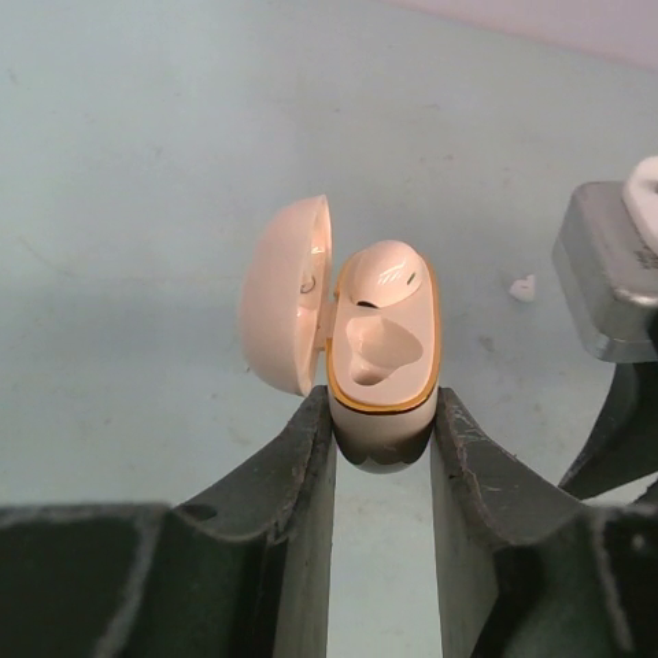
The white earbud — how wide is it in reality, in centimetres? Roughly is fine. Roughly 2 centimetres
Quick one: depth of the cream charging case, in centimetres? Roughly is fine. Roughly 12 centimetres
